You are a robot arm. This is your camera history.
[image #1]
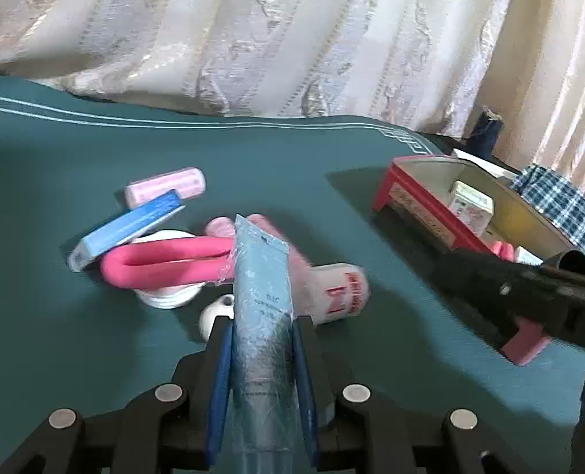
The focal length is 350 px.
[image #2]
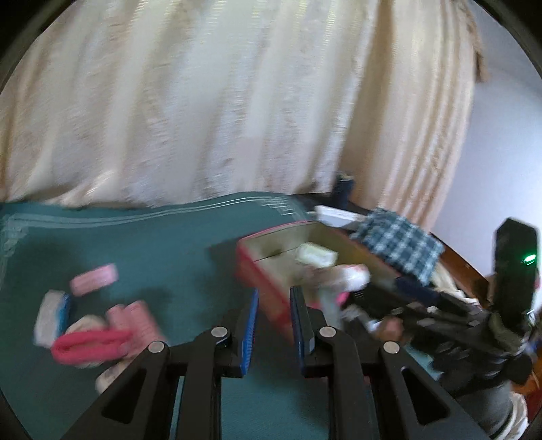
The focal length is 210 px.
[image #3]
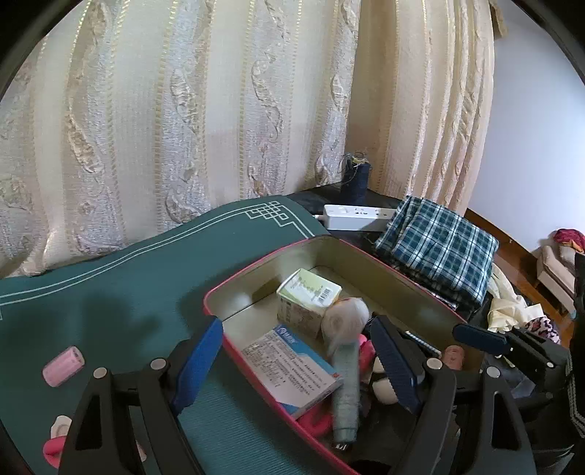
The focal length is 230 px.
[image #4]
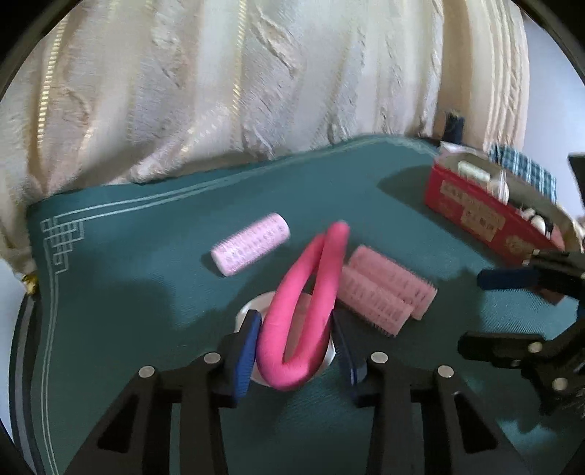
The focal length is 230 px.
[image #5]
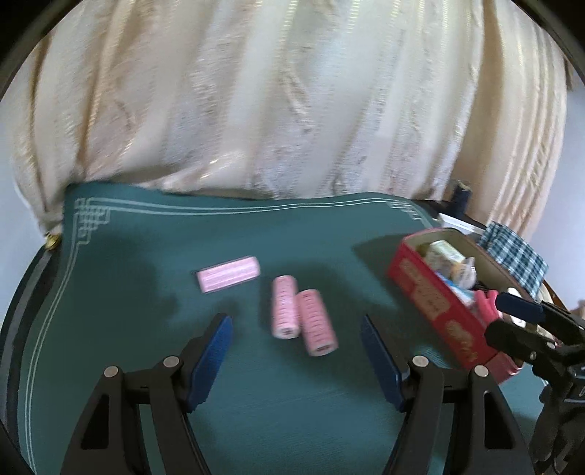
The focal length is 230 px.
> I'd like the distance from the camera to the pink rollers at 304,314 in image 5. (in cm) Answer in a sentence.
Seen from the camera, the pink rollers at 304,314 in image 5 lies at a depth of 22.0 cm.
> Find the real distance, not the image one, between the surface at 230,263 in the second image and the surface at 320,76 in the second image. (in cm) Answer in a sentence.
The distance of the surface at 230,263 in the second image from the surface at 320,76 in the second image is about 49.3 cm.
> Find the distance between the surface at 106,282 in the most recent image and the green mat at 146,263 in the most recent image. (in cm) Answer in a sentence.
The distance of the surface at 106,282 in the most recent image from the green mat at 146,263 in the most recent image is about 7.3 cm.
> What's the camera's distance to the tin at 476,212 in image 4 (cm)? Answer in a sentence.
Looking through the camera, the tin at 476,212 in image 4 is about 19.2 cm away.
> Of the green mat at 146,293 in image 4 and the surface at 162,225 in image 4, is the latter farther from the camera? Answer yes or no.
yes
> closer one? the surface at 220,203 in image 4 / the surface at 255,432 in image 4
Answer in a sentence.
The surface at 220,203 in image 4 and the surface at 255,432 in image 4 differ in depth, and the closer of them is the surface at 255,432 in image 4.
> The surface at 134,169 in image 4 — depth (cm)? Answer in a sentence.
The camera depth at the surface at 134,169 in image 4 is 25.5 cm.
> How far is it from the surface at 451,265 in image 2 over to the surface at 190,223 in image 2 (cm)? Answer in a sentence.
The surface at 451,265 in image 2 and the surface at 190,223 in image 2 sit about 280.0 cm from each other.
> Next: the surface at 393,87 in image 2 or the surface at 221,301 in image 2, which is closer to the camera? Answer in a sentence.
The surface at 393,87 in image 2 and the surface at 221,301 in image 2 differ in depth, and the closer of them is the surface at 221,301 in image 2.
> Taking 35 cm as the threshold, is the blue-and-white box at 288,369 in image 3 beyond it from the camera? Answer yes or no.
no
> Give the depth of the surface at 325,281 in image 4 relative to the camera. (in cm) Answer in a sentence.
Along the camera's viewing axis, the surface at 325,281 in image 4 is 12.5 cm out.
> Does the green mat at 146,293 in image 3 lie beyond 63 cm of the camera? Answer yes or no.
no
